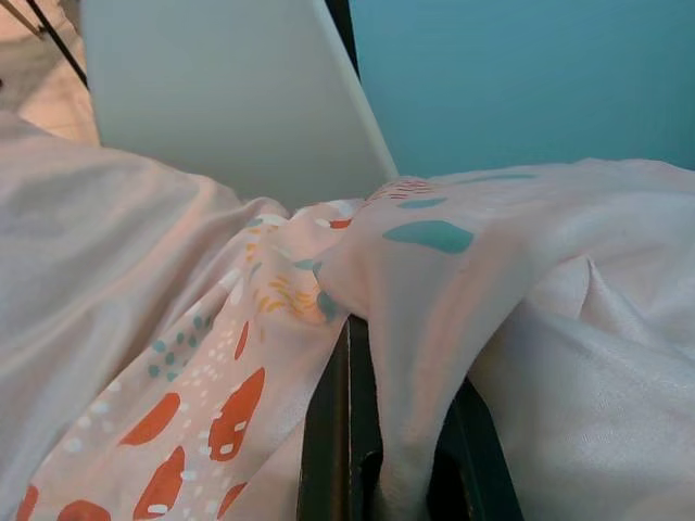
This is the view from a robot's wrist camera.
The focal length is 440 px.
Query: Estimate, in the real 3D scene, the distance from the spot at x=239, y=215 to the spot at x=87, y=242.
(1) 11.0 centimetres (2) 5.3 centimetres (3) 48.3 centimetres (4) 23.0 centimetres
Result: (1) 11.0 centimetres
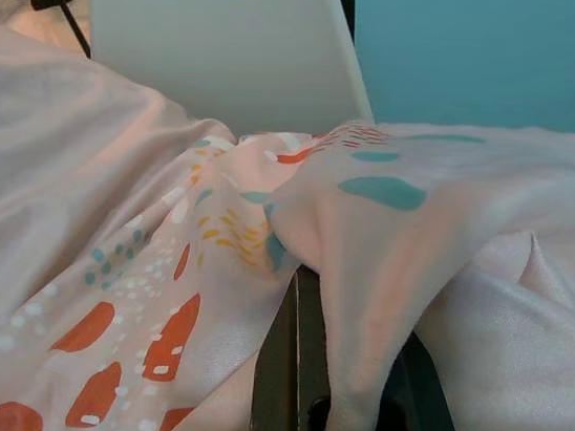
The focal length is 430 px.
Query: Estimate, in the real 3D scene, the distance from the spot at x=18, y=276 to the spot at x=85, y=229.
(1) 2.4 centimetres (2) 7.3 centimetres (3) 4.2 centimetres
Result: (3) 4.2 centimetres
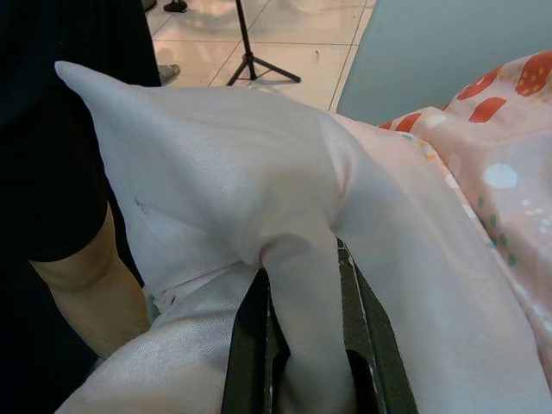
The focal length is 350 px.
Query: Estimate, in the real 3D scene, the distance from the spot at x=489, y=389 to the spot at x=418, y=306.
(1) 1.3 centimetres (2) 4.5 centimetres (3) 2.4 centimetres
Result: (3) 2.4 centimetres
